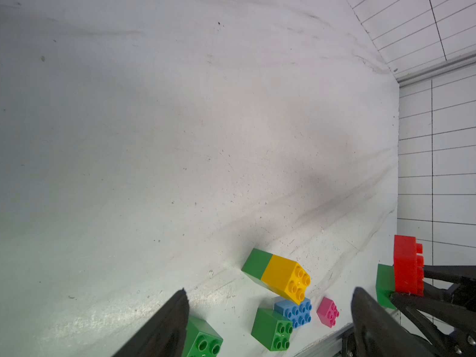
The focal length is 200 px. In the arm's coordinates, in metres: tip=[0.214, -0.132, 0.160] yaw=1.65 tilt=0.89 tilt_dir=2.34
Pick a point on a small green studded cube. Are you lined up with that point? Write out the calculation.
Small green studded cube: pixel (272, 327)
Where the gripper would land if lowered straight down: (261, 297)
Gap right in the image ≈ 0.122 m
Gap up in the image ≈ -0.110 m
Image right, in the arm's axes = (cos(yaw), sin(yaw)) = (cos(1.65), sin(1.65)) = (-0.079, 0.997)
Image up, in the arm's axes = (-sin(yaw), cos(yaw)) = (-0.997, -0.079)
Move = gap right * image right + gap up * image up = 0.122 * (-0.079, 0.997) + (-0.110) * (-0.997, -0.079) = (0.100, 0.130) m
New position = tip + move = (0.214, -0.132) + (0.100, 0.130) = (0.314, -0.002) m
Distance to move = sqrt(0.100^2 + 0.130^2) = 0.164 m
Lined up (within 0.02 m)? 0.164 >= 0.02, so no
